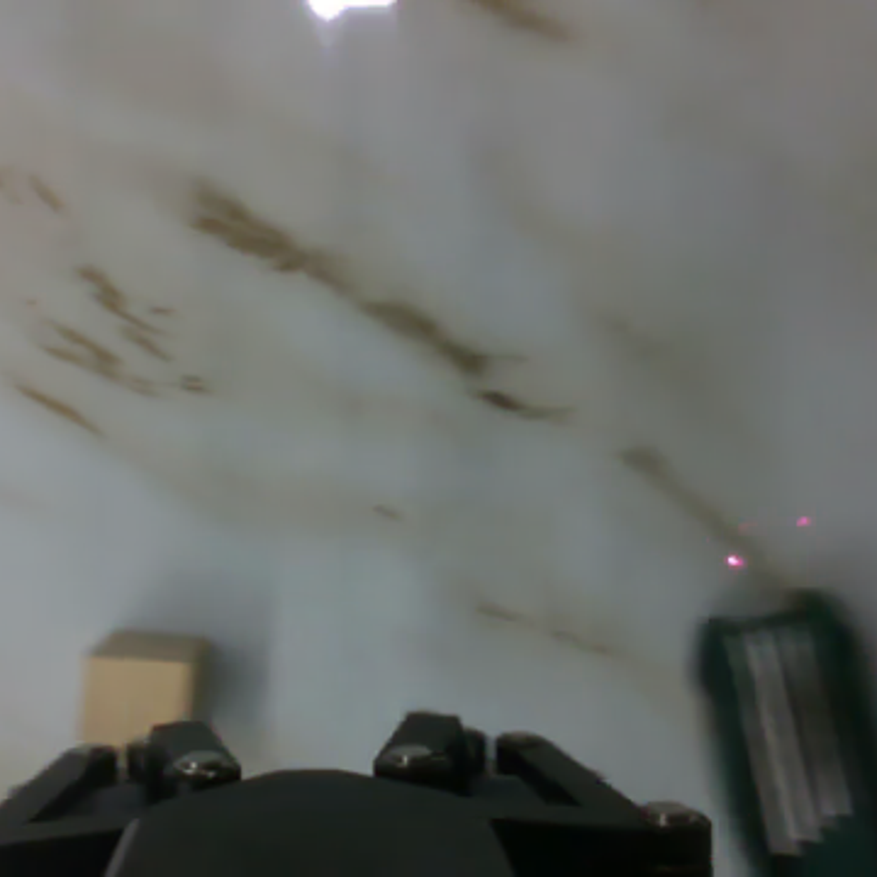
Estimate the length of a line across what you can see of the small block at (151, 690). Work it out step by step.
Real size ≈ 3.0 cm
Edge pixels: (87, 684), (194, 694)
Size in pixels = √((194 - 87)² + (694 - 684)²) = 107 px
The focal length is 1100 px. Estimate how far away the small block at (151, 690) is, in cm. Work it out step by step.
Distance from the camera = focal length × real size / size in pixels = 1100 × 3.0 / 107 = 30.8 cm
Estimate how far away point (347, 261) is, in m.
0.32
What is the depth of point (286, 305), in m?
0.33
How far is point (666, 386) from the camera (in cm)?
32.3
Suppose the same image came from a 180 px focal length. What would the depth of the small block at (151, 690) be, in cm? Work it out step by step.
Distance from the camera = focal length × real size / size in pixels = 180 × 3.0 / 107 = 5.0 cm
